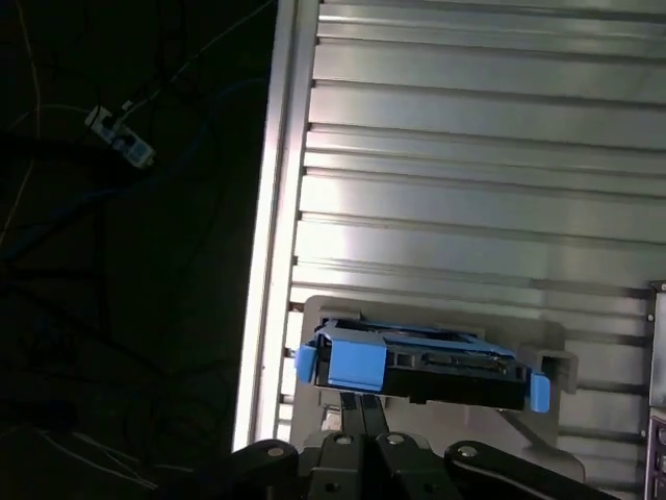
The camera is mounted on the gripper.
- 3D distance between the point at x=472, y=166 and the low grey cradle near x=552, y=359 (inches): 7
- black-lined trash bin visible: N
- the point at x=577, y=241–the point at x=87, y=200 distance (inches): 51
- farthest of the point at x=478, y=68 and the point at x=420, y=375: point at x=478, y=68
